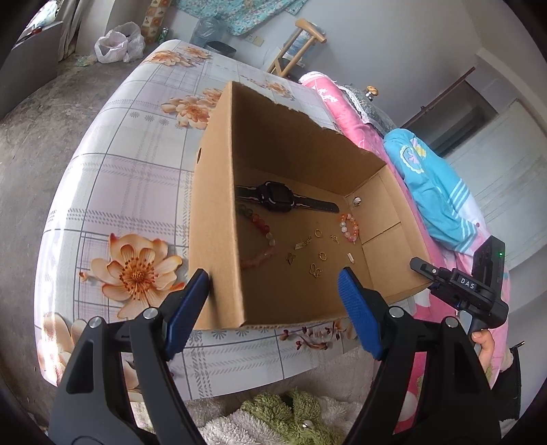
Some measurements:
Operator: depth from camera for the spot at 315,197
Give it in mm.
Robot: 351 mm
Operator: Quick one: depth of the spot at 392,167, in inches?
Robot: 27.7 in
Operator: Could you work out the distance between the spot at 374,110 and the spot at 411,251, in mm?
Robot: 795 mm
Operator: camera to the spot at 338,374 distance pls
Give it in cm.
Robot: 27.5 cm
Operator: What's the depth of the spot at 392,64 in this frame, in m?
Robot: 1.635 m
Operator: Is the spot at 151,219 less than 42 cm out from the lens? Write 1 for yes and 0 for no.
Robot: 1
